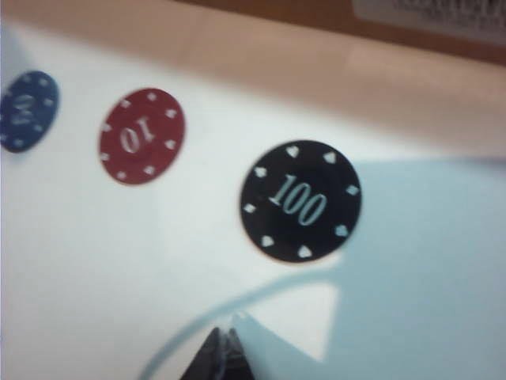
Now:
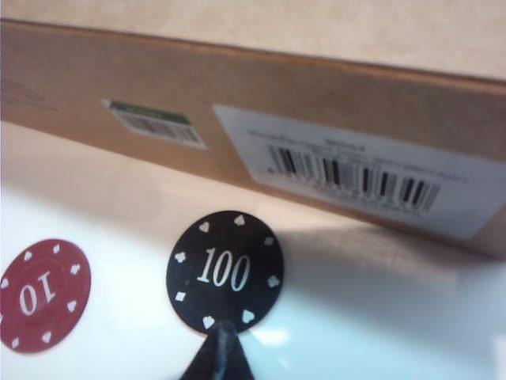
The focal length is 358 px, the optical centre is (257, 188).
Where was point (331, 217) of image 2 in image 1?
[433, 58]
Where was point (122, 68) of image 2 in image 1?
out of view
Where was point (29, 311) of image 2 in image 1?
[131, 150]
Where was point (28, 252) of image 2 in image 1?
[125, 101]
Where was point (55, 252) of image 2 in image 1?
[151, 100]
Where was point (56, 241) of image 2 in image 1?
[151, 90]
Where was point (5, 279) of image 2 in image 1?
[106, 124]
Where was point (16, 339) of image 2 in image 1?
[122, 172]
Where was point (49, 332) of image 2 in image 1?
[151, 166]
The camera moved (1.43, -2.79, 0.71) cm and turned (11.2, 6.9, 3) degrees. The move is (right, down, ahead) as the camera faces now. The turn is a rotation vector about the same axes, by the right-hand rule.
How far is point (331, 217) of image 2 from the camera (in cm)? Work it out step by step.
In image 1: (433, 58)
Lens distortion: small
Without the rotation = (433, 58) rotated by (-11.2, -6.9, -3) degrees = (371, 130)
Shift in y = 130 - 217 = -87 px
Pixels from centre = 130 - 188 = -58 px
Depth = (focal length · move down - pixels from centre · move ahead) / shift = (358 · (-2.79) - (-58) · 0.71) / (-87) = (-998.82 - (-41.18)) / (-87) = -957.64 / (-87) = 11.0 cm
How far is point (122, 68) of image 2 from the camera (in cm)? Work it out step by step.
In image 1: out of view, so can't triangulate
Depth by eye ≈ 7.8 cm
